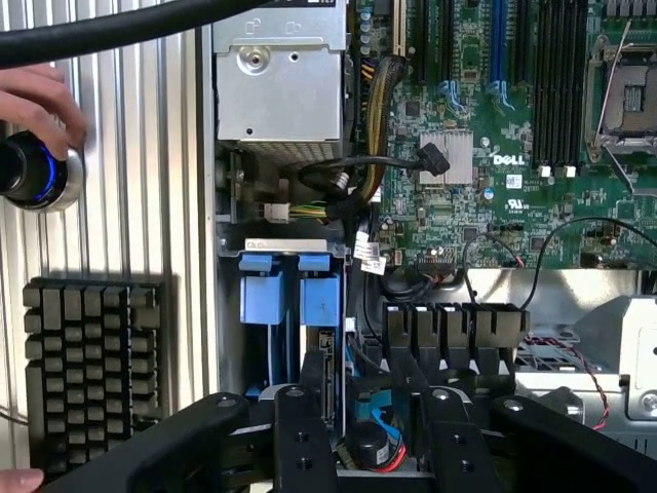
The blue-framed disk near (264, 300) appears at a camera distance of 8.7 inches.
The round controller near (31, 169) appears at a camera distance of 13.1 inches.
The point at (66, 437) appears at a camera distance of 14.5 inches.
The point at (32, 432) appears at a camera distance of 14.5 inches.
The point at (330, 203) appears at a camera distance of 11.3 inches.
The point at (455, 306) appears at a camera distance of 11.8 inches.
